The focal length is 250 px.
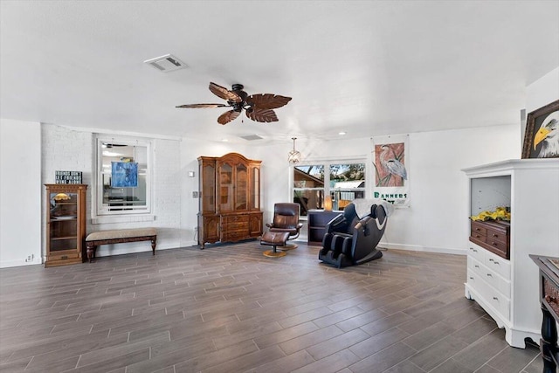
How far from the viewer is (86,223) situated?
4.96m

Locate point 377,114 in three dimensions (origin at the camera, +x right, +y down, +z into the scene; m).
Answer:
(1.65, -1.20, 4.15)

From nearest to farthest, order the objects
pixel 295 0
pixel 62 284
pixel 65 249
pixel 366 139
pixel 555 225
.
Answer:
pixel 295 0
pixel 555 225
pixel 62 284
pixel 65 249
pixel 366 139

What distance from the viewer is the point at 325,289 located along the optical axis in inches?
131

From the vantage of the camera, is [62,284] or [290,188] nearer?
[62,284]

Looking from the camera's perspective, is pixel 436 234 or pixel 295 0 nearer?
pixel 295 0

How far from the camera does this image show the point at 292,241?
21.4ft

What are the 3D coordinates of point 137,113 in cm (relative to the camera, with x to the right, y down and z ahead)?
(-234, -120, 409)

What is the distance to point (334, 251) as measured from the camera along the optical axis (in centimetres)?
443

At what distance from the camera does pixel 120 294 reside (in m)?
3.20

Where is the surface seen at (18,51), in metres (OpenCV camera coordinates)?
(-2.32, -1.20, 2.21)

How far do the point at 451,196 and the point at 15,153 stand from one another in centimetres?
831

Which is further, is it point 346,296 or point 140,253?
point 140,253

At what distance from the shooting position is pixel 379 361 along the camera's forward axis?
6.40 ft

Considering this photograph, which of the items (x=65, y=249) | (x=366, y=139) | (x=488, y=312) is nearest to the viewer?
(x=488, y=312)

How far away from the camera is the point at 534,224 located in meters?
2.09

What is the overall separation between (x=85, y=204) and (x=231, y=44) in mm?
4635

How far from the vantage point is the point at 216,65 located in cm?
248

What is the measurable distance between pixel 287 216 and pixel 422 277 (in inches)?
115

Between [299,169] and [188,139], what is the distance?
9.66 ft

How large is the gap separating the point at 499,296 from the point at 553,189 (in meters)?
1.07

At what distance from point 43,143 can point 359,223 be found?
6.02 m

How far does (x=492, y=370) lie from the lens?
1.84 metres
